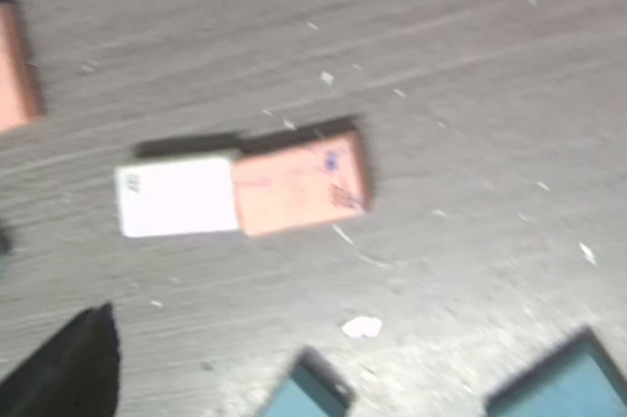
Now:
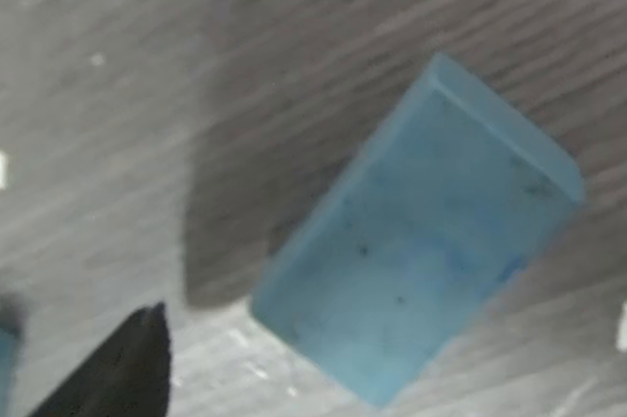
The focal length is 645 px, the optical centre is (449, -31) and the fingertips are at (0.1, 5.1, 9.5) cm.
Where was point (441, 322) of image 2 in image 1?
out of view
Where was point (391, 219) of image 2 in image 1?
[557, 409]
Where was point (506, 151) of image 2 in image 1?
[611, 394]
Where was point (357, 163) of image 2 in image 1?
[549, 382]
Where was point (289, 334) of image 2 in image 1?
out of view
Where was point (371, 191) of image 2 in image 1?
[552, 395]
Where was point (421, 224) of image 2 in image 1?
[569, 415]
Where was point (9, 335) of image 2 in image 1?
[342, 406]
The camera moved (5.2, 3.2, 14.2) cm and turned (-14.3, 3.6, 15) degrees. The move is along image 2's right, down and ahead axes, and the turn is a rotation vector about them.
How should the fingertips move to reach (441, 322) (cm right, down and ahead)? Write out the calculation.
Match in image 1: out of view, so can't triangulate
Depth by eye ≈ 8.8 cm
Right of the camera ≈ -0.1 cm
Down from the camera ≈ 4.5 cm
Offset = (right, down, depth) - fingertips = (-0.1, 4.5, 8.8) - (0.1, 5.1, 9.5) = (-0.2, -0.6, -0.7) cm
Between the fingers? yes
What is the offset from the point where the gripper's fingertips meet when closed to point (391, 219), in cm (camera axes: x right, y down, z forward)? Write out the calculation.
Match in image 1: (557, 409)
Lens distortion: small, but non-square pixels can throw off triangulation
Depth by eye ≈ 8.3 cm
Right of the camera ≈ -0.8 cm
Down from the camera ≈ 3.0 cm
Offset = (right, down, depth) - fingertips = (-0.8, 3.0, 8.3) - (0.1, 5.1, 9.5) = (-0.9, -2.1, -1.2) cm
Between the fingers? no
